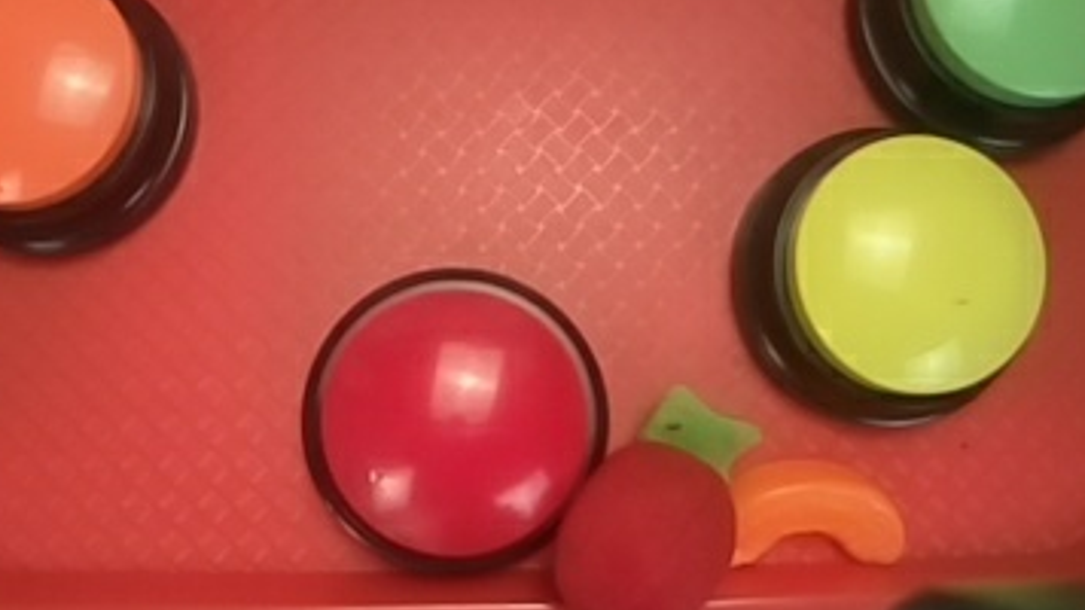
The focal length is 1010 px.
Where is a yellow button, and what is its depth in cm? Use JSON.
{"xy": [915, 254], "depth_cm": 26.8}
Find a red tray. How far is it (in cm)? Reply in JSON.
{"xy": [455, 74], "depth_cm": 31.0}
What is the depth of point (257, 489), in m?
0.300
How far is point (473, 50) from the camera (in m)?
0.311
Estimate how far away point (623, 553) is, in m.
0.257
